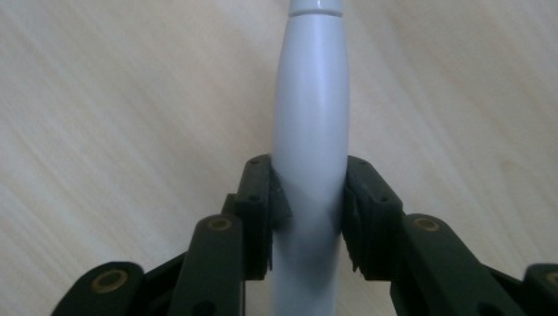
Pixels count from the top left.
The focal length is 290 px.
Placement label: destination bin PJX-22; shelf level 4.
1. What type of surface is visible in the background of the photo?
A light surface with wood grain
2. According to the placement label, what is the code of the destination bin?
The destination bin code is PJX-22.
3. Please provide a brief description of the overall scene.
A black two-fingered gripper is positioned around a smooth, pale, elongated object that resembles a handle. The object extends vertically through the middle of the view, with a light wood-grain surface behind it.
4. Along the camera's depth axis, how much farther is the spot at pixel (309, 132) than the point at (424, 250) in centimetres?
2.4 centimetres
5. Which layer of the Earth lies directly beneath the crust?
The mantle
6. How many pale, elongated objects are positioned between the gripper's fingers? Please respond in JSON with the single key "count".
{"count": 1}
